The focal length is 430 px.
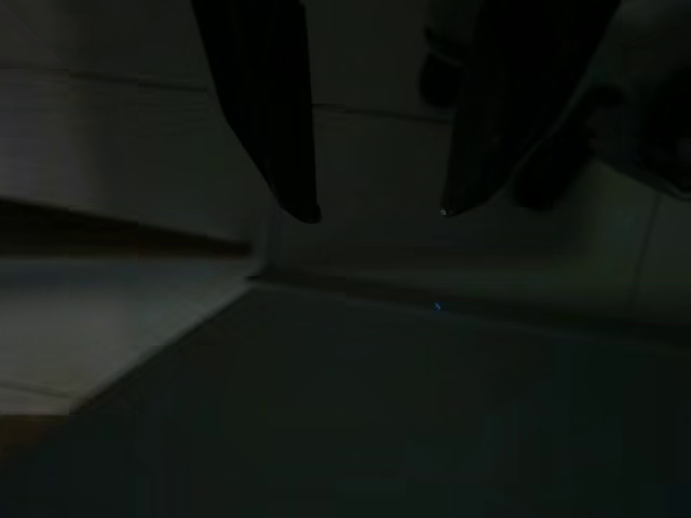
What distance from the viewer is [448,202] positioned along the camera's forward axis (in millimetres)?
100

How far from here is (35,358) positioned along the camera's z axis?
0.803m

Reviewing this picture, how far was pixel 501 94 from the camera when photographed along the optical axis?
0.074 metres

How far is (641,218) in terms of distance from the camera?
61.9 cm

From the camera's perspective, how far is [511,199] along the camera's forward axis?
24.96 inches

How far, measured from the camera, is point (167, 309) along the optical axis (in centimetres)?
73.3

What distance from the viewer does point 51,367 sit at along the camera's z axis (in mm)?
800
